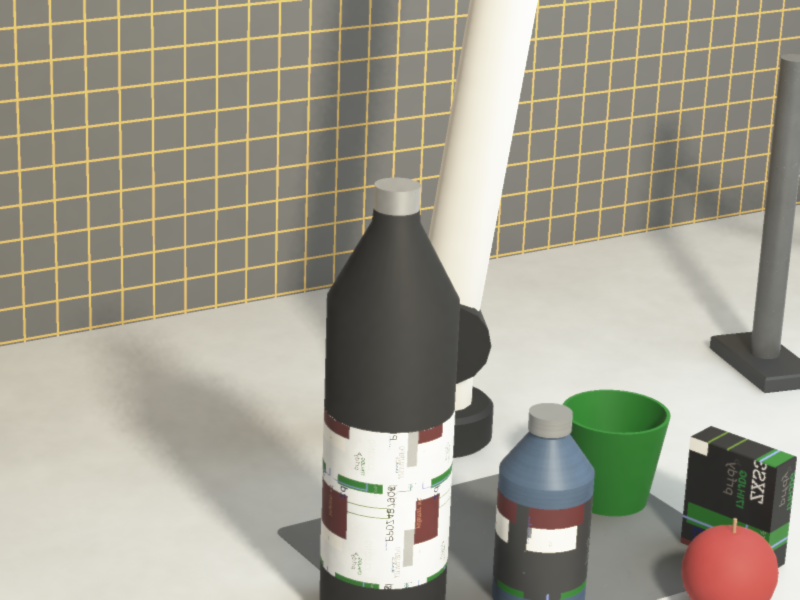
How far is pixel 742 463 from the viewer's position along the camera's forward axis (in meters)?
1.517

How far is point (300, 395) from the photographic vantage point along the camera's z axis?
180.6 cm

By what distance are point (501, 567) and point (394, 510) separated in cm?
11.5

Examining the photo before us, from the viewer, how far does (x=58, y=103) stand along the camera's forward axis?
1.834 metres

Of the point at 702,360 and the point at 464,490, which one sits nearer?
the point at 464,490

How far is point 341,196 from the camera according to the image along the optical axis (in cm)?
202.0

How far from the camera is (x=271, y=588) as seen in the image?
1490 mm

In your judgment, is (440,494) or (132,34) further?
(132,34)

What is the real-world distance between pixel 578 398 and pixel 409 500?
0.286m

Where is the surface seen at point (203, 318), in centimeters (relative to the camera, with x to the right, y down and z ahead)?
(-18.4, 1.7, 196.3)

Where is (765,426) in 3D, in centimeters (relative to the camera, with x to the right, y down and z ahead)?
(31.0, 10.7, 178.0)

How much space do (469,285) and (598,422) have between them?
5.83 inches

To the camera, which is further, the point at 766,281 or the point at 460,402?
the point at 766,281

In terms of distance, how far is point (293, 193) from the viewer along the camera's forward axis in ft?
6.532

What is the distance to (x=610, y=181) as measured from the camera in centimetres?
218.9

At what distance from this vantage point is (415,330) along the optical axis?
4.419ft

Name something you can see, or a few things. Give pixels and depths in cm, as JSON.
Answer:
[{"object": "cup", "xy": [619, 452], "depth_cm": 158.2}]

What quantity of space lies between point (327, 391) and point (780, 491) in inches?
13.84
